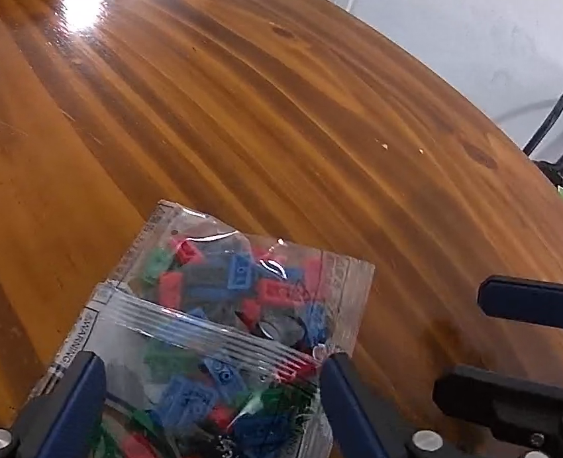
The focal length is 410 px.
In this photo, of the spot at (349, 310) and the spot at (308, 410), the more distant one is the spot at (349, 310).
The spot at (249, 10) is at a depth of 31 centimetres.
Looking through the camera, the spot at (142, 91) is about 20 centimetres away.
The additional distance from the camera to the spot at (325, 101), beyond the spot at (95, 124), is 7 centimetres.
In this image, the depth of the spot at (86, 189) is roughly 16 centimetres.
